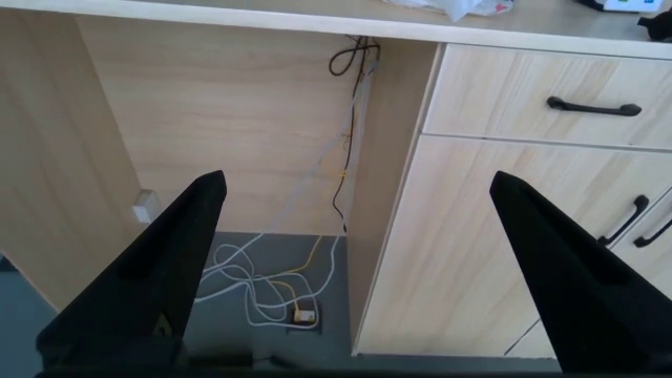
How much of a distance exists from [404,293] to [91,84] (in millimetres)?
953

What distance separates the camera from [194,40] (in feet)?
2.880

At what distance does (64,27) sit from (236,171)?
1.844 feet

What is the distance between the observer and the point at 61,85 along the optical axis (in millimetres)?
807

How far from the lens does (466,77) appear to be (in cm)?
44.0

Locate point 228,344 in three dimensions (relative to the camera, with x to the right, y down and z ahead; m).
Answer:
(-0.328, 0.470, 1.075)

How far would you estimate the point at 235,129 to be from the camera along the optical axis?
1.057 m

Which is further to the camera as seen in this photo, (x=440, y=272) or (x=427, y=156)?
(x=440, y=272)

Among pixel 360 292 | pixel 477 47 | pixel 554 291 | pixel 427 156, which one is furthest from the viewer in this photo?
pixel 360 292

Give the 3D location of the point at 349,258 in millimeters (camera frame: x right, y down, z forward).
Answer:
(53, 234, 1245)

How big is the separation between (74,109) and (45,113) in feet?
0.285

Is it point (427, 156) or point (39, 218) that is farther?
point (39, 218)

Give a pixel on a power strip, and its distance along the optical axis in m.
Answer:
(306, 315), 1.146 m

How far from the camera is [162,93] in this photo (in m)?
0.972

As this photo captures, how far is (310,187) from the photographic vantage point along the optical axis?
122.1 cm

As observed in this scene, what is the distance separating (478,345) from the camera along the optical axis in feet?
3.339

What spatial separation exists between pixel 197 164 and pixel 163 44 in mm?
384

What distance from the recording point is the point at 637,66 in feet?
1.438
